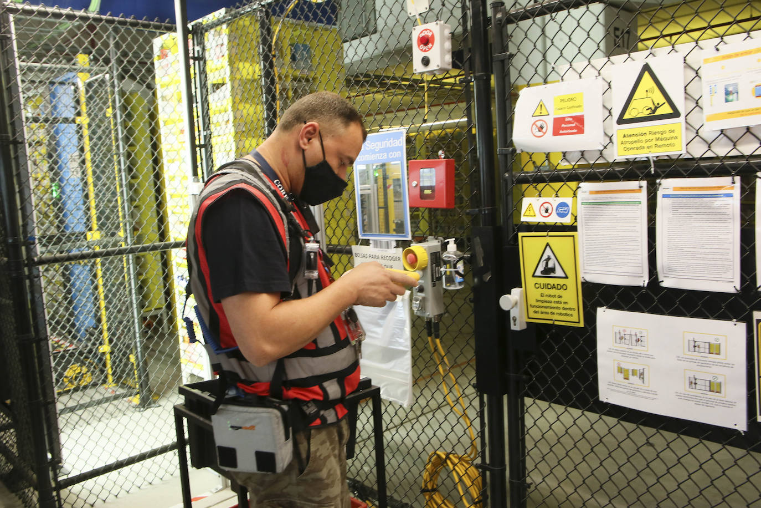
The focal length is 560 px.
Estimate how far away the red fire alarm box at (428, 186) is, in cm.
225.6
